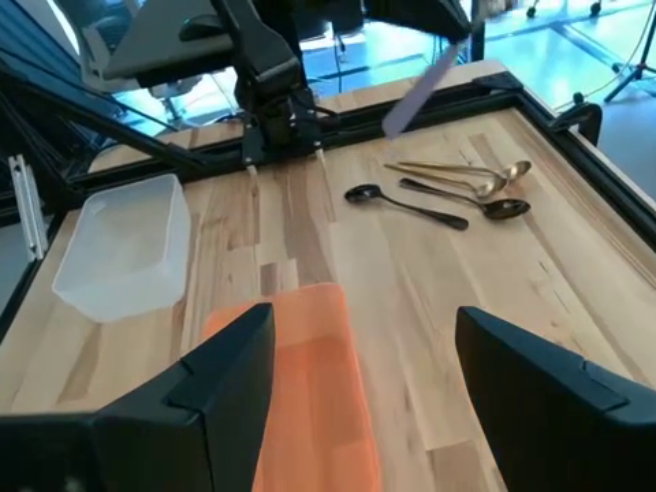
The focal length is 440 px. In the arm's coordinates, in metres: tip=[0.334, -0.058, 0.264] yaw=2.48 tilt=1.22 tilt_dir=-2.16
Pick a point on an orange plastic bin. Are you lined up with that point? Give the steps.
Orange plastic bin: at (306, 361)
Where the gripper would land if it went straight down: below the picture
Offset right in the picture ≈ -0.087 m
Offset up in the picture ≈ 0.175 m
Picture right, in the arm's axes = (cos(yaw), sin(yaw)) = (cos(2.48), sin(2.48)) = (-0.789, 0.614)
Picture up, in the arm's axes = (-sin(yaw), cos(yaw)) = (-0.614, -0.789)
Move = offset right × picture right + offset up × picture up = -0.087 × (-0.789, 0.614) + 0.175 × (-0.614, -0.789) = (-0.039, -0.191) m
New position = tip + move = (0.334, -0.058) + (-0.039, -0.191) = (0.295, -0.249) m
Length of the move = √((-0.039)² + (-0.191)²) = 0.195 m
Lined up (within 0.02 m)? 0.195 ≥ 0.02, so no
